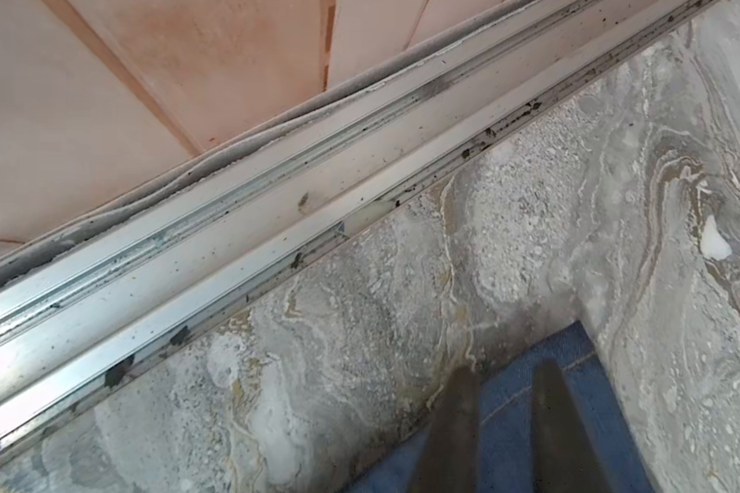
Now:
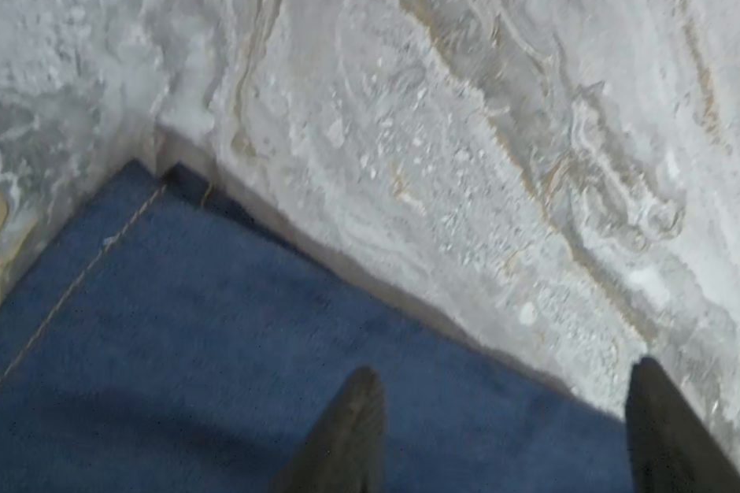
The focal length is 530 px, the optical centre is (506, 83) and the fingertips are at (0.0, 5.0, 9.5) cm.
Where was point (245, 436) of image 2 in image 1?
out of view
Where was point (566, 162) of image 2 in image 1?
out of view
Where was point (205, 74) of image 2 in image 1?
[597, 317]
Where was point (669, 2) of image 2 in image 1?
out of view
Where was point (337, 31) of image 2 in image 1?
[683, 309]
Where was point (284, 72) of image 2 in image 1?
[645, 331]
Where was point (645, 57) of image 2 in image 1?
out of view
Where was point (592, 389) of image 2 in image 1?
out of view
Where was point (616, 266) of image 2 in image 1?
out of view
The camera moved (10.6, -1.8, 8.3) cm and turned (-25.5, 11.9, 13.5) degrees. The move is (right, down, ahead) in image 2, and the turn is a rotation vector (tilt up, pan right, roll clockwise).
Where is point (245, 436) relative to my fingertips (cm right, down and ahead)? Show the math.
In image 1: out of view, so can't triangulate
Depth by eye ≈ 19.8 cm
Right of the camera ≈ -9.7 cm
Down from the camera ≈ 12.4 cm
Offset = (right, down, depth) - fingertips = (-9.7, 12.4, 19.8) - (0.0, 5.0, 9.5) = (-9.7, 7.4, 10.3) cm
If I closed now, would that point be between the fingertips? no
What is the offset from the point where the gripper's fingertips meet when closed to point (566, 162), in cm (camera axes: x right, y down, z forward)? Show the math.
In image 1: out of view, so can't triangulate
Depth by eye ≈ 26.9 cm
Right of the camera ≈ 3.0 cm
Down from the camera ≈ 3.8 cm
Offset = (right, down, depth) - fingertips = (3.0, 3.8, 26.9) - (0.0, 5.0, 9.5) = (3.0, -1.2, 17.4) cm
If I closed now, would that point be between the fingertips? no
